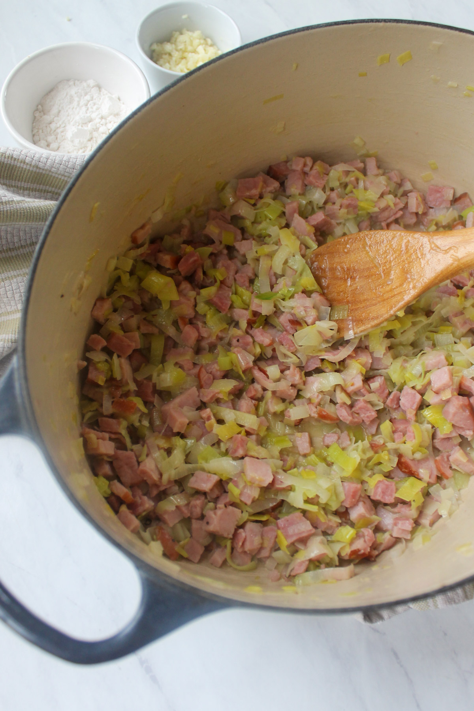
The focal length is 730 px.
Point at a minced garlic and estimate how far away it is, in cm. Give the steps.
Position in the image: (184, 51)
Endpoints: (151, 56), (216, 47)
Size in the image = sqrt((216 - 151)**2 + (56 - 47)**2) = 66 px
True size ~ 4.2 cm
Depth = focal length * true size / size in the image = 730 * 4.2 / 66 = 46.5 cm
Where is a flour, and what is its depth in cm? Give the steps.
Position in the image: (76, 117)
Endpoints: (32, 132), (121, 101)
Size in the image = sqrt((121 - 32)**2 + (132 - 101)**2) = 94 px
True size ~ 5.9 cm
Depth = focal length * true size / size in the image = 730 * 5.9 / 94 = 45.8 cm
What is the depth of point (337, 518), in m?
0.38
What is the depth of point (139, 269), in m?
0.40
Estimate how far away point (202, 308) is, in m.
0.41
